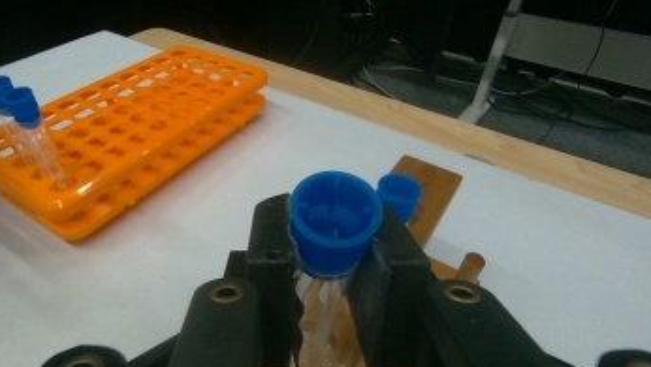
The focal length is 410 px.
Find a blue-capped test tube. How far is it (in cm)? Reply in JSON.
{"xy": [21, 104], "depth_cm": 22.3}
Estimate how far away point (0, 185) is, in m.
0.29
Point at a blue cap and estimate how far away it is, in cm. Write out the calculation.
Location: (337, 206)
Opposite edges: (335, 172), (335, 275)
Apparent span = 275 − 172 = 103 px
Real span ≈ 2.1 cm
Depth = focal length × real span / apparent span = 410 × 2.1 / 103 = 8.4 cm
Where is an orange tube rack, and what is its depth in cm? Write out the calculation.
Location: (132, 127)
Opposite edges: (6, 197), (267, 79)
Apparent span = √((267 − 6)² + (197 − 79)²) = 286 px
Real span ≈ 23.9 cm
Depth = focal length × real span / apparent span = 410 × 23.9 / 286 = 34.3 cm
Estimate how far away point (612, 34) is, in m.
1.27
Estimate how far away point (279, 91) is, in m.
0.47
